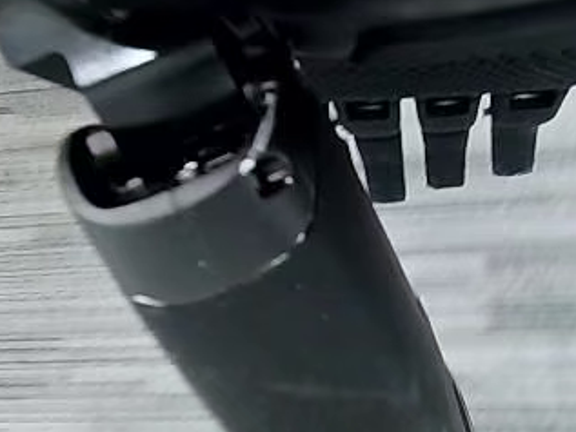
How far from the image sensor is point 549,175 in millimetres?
462

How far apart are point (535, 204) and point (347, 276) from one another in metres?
0.441

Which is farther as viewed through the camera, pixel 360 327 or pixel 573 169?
pixel 573 169

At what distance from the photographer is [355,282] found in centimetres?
7.6

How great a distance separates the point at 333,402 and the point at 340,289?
0.021m

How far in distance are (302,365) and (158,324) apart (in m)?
0.021

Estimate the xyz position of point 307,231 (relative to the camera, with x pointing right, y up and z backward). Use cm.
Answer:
(0.3, -0.2, -6.8)

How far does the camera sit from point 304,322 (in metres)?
0.076

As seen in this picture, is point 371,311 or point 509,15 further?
point 371,311

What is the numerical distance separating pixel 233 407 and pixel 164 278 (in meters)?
0.024

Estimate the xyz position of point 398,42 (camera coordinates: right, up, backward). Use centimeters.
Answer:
(1.2, 1.8, -5.6)

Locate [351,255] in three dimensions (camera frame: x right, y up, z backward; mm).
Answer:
(9, -5, -74)

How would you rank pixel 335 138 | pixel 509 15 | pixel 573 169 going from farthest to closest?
1. pixel 573 169
2. pixel 335 138
3. pixel 509 15

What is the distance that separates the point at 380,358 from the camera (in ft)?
0.277

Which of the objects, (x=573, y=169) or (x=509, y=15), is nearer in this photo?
(x=509, y=15)

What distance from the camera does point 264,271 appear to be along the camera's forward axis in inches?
2.77

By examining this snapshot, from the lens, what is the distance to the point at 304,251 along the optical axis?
0.070 m

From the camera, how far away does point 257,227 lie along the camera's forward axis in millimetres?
67

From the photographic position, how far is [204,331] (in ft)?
0.242

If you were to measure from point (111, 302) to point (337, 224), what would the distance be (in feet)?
1.851

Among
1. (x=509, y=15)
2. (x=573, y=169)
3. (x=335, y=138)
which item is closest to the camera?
(x=509, y=15)

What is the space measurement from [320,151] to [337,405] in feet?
0.138

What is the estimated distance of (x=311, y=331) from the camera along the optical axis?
0.077 metres
